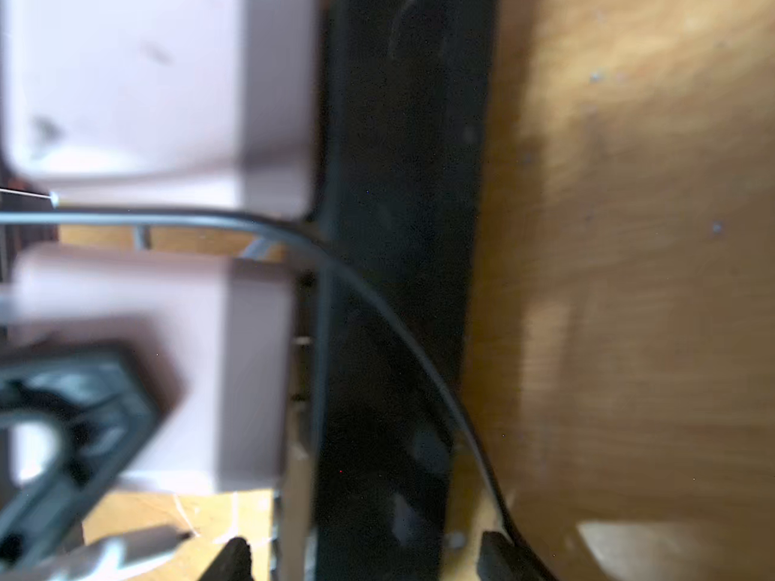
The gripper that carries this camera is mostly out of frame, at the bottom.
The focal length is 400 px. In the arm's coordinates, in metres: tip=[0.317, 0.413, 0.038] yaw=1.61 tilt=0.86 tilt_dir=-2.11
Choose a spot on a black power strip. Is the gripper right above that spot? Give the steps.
Black power strip: at (384, 344)
Spot straight below the gripper: (376, 560)
Offset right in the image ≈ 0.003 m
Offset up in the image ≈ 0.048 m
Image right, in the arm's axes = (cos(yaw), sin(yaw)) = (cos(1.61), sin(1.61)) = (-0.039, 0.999)
Image up, in the arm's axes = (-sin(yaw), cos(yaw)) = (-0.999, -0.039)
Move = offset right · image right + offset up · image up = 0.003 · (-0.039, 0.999) + 0.048 · (-0.999, -0.039) = (-0.048, 0.001) m
Goal = tip + move = (0.317, 0.413) + (-0.048, 0.001) = (0.269, 0.414) m
Distance to move = √((-0.048)² + 0.001²) = 0.048 m
Lined up (within 0.02 m)? 0.048 ≥ 0.02, so no
